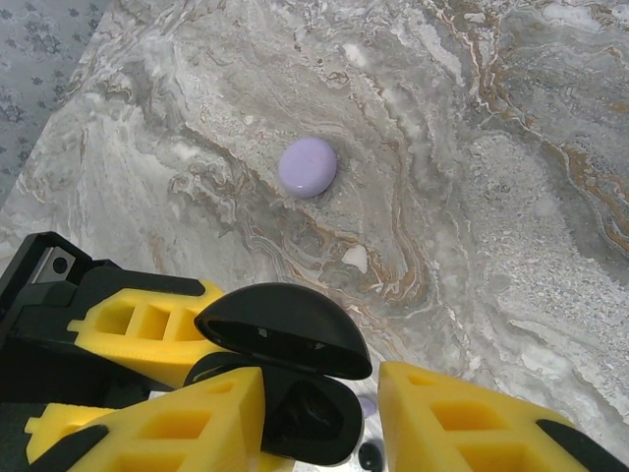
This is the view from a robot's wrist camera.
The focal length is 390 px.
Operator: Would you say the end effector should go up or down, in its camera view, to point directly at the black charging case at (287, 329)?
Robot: Up.
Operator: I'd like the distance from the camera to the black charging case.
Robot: About 0.090 m.
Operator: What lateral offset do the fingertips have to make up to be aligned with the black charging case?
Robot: Left by 0.008 m.
